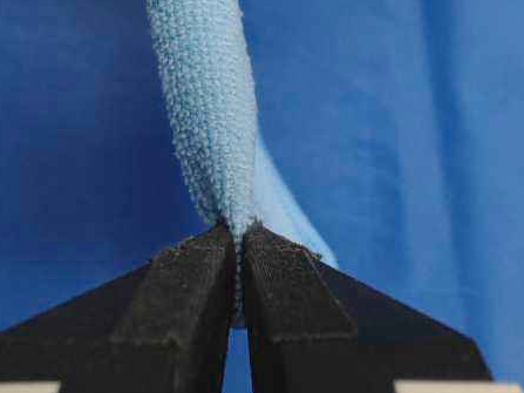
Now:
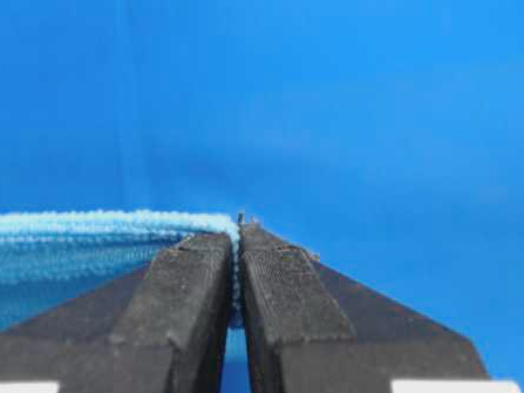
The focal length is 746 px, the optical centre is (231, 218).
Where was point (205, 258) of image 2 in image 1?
moved
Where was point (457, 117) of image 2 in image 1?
out of view
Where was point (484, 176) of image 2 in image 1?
out of view
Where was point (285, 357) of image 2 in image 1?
on the gripper
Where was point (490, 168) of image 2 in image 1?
out of view
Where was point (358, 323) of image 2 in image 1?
on the gripper
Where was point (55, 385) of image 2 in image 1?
on the gripper
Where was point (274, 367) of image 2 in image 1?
on the gripper
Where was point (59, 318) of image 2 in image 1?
on the gripper
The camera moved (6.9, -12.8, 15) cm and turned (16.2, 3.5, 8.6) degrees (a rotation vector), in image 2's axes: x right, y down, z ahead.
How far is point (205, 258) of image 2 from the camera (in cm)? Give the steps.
Match in image 1: it moved, so can't triangulate
Depth by eye ≈ 13.2 cm
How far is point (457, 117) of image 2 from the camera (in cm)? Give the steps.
Match in image 1: out of view, so can't triangulate
Depth by eye ≈ 26.3 cm
